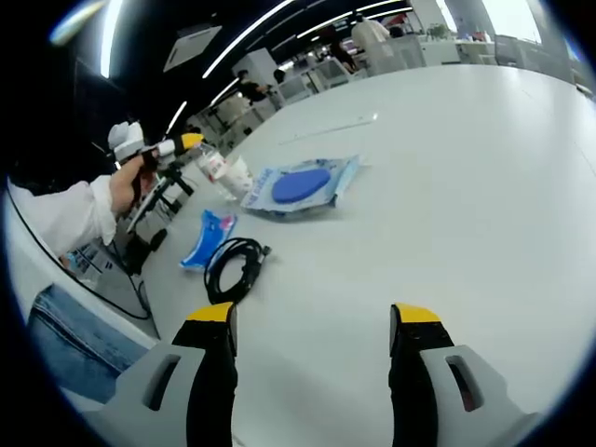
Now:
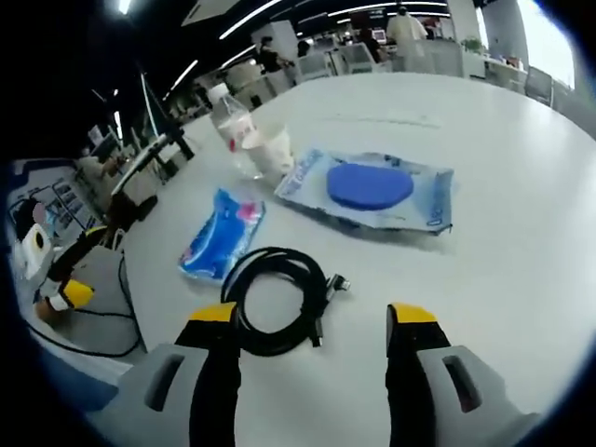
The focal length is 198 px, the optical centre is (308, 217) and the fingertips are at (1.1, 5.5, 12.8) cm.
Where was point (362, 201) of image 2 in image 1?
[291, 197]
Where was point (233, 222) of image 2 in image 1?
[216, 231]
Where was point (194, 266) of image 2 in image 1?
[190, 263]
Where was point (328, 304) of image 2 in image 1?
[261, 266]
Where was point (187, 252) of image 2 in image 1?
[186, 256]
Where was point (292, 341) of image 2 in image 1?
[238, 294]
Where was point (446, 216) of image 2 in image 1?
[335, 190]
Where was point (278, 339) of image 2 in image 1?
[231, 294]
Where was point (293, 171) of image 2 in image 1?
[252, 188]
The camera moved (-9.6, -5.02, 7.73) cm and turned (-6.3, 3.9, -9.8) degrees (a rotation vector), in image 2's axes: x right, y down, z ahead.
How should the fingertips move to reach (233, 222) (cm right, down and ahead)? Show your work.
Match in image 1: (216, 231)
Lens distortion: too large to triangulate
Estimated depth ≈ 25.6 cm
Right of the camera ≈ -10.2 cm
Down from the camera ≈ 0.6 cm
Offset = (right, down, depth) − fingertips = (-10.2, 0.6, 25.6) − (1.1, 5.5, 12.8) = (-11.3, -4.9, 12.8) cm
Between the fingers? no
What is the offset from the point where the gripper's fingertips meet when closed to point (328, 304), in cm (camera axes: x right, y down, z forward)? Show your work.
Match in image 1: (261, 266)
Lens distortion: small
Without the rotation = (261, 266) rotated by (6.3, -3.9, 9.8) degrees = (242, 234)
Disparity in x = 242 − 328 = -86 px
Pixels from centre = 242 − 308 = -66 px
Depth = (focal length × move right − pixels from centre × move ahead) ÷ disparity = (198 × (-9.6) − (-66) × 7.73) ÷ (-86) = (-1900.8 − (-510.18)) ÷ (-86) = -1390.62 ÷ (-86) = 16.2 cm
Right of the camera ≈ 1.8 cm
Down from the camera ≈ 7.7 cm
Offset = (right, down, depth) − fingertips = (1.8, 7.7, 16.2) − (1.1, 5.5, 12.8) = (0.7, 2.2, 3.4) cm
Between the fingers? no
